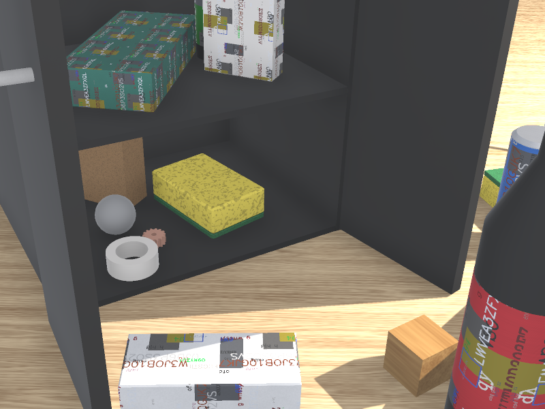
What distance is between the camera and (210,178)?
779mm

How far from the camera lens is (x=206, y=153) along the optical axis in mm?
918

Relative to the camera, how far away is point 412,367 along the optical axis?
0.556 m

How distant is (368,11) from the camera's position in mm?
642

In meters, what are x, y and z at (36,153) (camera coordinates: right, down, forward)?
(-0.154, -0.033, 0.452)

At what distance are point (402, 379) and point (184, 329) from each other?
0.197 meters

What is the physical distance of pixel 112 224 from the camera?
0.720 metres

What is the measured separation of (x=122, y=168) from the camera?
0.759m

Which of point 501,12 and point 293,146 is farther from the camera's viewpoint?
point 293,146

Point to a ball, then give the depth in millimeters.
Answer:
(115, 214), 718 millimeters

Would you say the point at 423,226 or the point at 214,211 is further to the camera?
the point at 214,211

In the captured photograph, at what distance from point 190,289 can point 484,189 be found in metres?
0.386

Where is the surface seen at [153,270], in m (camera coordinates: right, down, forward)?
(-0.118, 0.066, 0.685)

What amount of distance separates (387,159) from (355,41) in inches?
4.65

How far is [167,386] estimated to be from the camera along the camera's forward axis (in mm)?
334

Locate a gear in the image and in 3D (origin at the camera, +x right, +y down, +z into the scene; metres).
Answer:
(156, 236), at (-0.122, 0.034, 0.724)

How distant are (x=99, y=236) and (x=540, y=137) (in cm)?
46.5

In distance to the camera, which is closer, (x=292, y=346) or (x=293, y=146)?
(x=292, y=346)

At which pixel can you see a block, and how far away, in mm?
(419, 354), 547 mm

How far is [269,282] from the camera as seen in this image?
0.690m
